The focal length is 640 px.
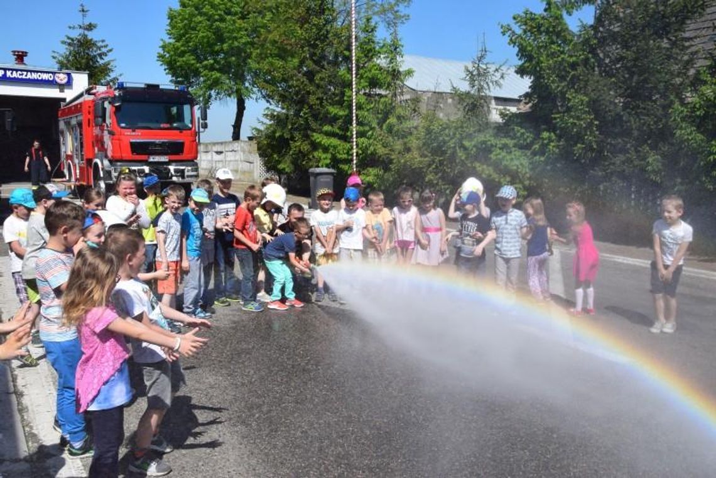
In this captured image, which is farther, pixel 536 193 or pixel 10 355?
pixel 536 193

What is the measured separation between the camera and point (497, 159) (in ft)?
52.9

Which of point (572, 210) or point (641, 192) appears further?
point (641, 192)

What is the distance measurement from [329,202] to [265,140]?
1916 cm

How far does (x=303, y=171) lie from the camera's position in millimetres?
26719

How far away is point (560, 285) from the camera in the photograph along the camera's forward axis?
9.54 m

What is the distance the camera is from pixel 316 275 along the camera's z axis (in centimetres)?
943

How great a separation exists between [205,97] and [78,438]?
41.3 meters

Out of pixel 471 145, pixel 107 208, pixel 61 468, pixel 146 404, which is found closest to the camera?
pixel 61 468

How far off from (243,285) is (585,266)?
446cm

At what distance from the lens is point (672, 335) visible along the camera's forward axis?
745 centimetres

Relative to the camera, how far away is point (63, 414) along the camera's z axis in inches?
171

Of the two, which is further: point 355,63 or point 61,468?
point 355,63

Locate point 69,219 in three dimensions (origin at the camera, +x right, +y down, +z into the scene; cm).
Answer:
(-187, -13, 418)

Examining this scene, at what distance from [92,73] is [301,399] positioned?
153ft

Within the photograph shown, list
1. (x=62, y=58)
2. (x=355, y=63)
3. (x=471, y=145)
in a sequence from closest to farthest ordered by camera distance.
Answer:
1. (x=471, y=145)
2. (x=355, y=63)
3. (x=62, y=58)

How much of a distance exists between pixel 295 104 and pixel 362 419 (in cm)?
2108

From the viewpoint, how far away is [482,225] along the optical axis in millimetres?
8320

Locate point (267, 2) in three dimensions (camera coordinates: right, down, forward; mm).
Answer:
(-5634, -14801, 40281)

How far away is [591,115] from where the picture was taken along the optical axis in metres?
14.0

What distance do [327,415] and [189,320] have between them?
60.1 inches

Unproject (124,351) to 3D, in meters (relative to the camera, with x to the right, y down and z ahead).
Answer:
(-1.33, 0.64, 3.66)

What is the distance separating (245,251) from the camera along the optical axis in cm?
855
